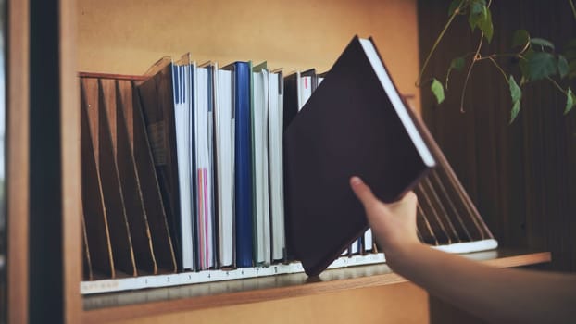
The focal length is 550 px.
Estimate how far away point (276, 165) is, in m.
0.86
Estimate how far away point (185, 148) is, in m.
0.79
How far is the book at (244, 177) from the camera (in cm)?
83.2
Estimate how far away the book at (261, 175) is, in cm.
84.3
